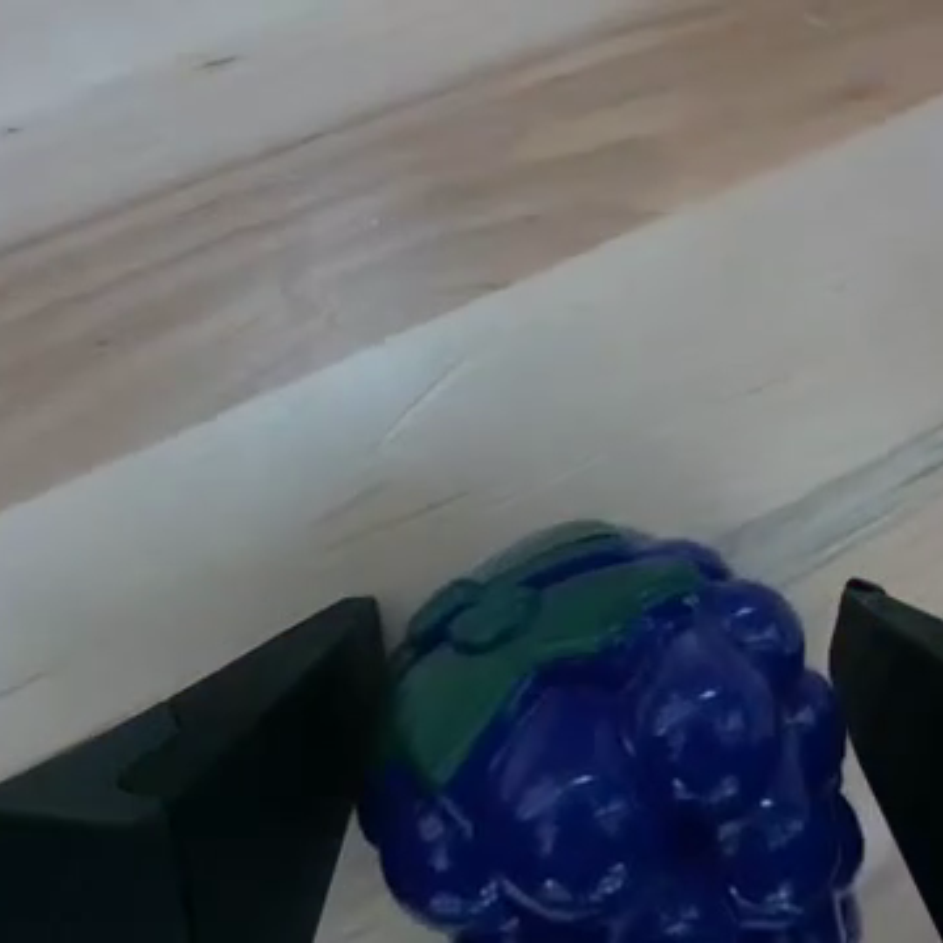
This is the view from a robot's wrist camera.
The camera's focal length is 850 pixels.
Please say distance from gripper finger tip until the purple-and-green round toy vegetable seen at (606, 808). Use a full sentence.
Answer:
The purple-and-green round toy vegetable seen at (606, 808) is located 3.2 cm from the end effector's fingertips.
